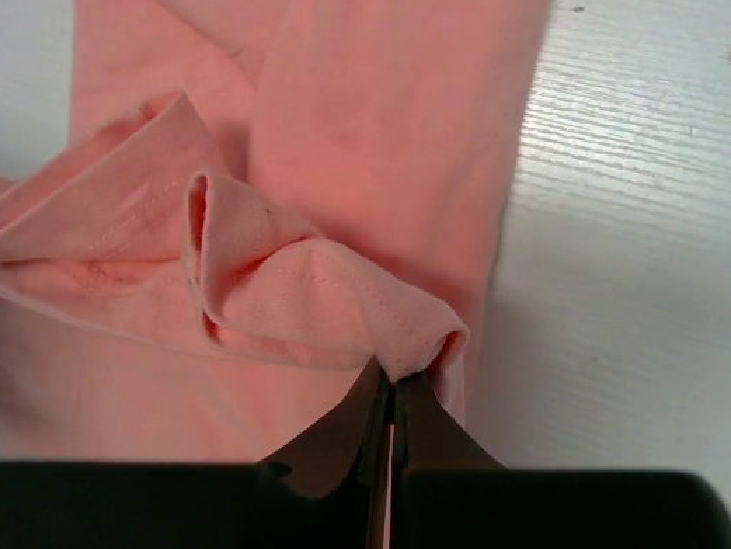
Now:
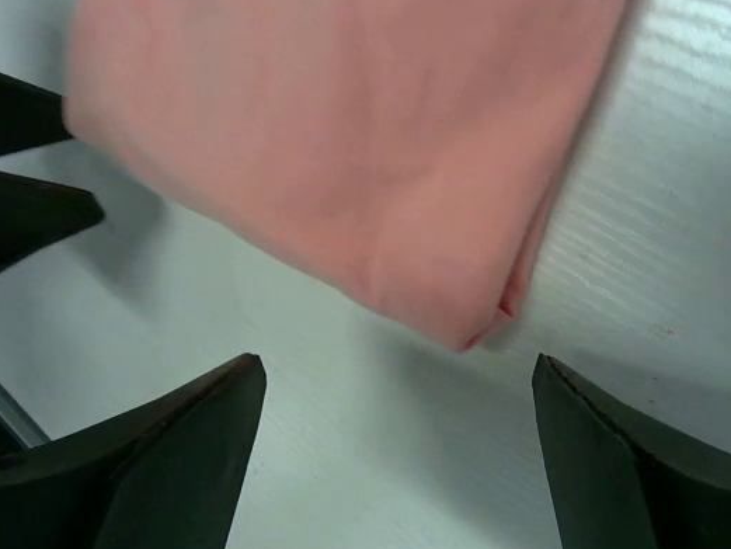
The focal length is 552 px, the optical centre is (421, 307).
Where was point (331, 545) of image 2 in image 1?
out of view
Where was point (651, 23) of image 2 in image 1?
[510, 339]
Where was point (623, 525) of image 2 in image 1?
on the gripper
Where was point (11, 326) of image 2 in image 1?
out of view
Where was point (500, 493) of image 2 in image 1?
out of view
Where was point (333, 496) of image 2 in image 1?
out of view
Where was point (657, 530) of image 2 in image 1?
on the gripper
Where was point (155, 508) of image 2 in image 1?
on the gripper
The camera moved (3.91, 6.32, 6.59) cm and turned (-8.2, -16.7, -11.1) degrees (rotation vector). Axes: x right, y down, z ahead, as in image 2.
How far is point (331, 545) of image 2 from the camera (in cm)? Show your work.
Match in image 1: out of view, so can't triangulate
Estimated depth ≈ 24.8 cm
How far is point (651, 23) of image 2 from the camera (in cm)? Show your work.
Match in image 1: (510, 339)
Lens distortion: small
Without the rotation = (510, 339) rotated by (8.2, 16.7, 11.1) degrees = (687, 294)
Shift in y = 294 - 23 = 271 px
Pixels from centre = 294 - 307 = -13 px
Depth = (focal length · move down - pixels from centre · move ahead) / shift = (552 · 6.32 - (-13) · 6.59) / 271 = (3488.64 - (-85.67)) / 271 = 3574.31 / 271 = 13.2 cm
